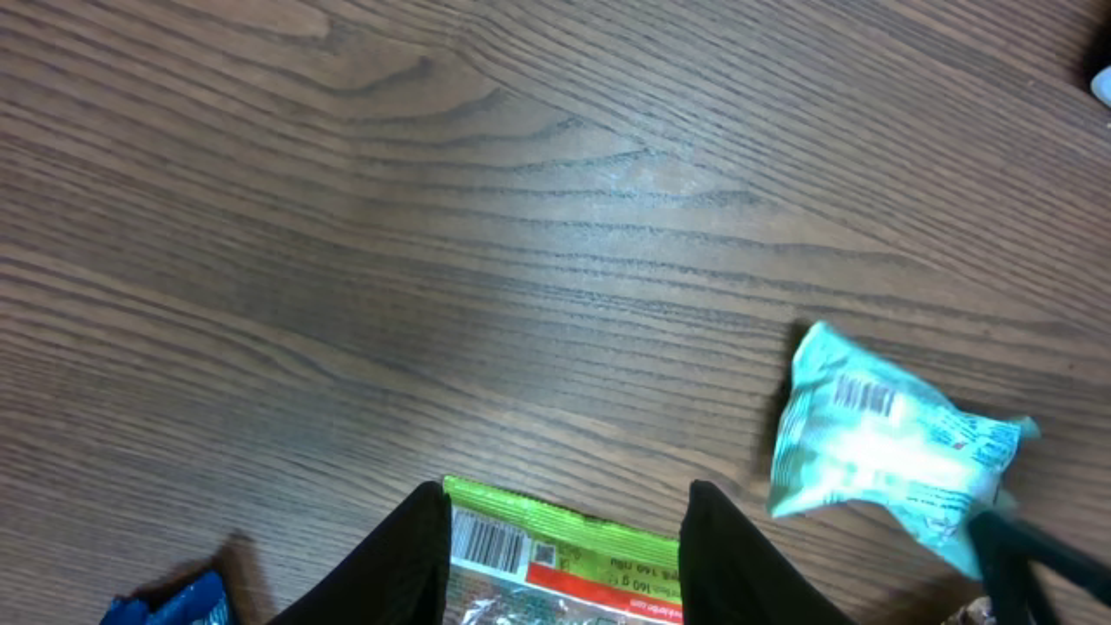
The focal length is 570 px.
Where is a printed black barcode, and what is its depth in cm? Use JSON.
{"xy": [488, 540], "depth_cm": 24.0}
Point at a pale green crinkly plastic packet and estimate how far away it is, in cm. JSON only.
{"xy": [880, 445], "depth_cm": 25.4}
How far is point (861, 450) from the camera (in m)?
0.254
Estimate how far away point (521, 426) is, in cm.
25.2
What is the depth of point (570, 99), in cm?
22.7
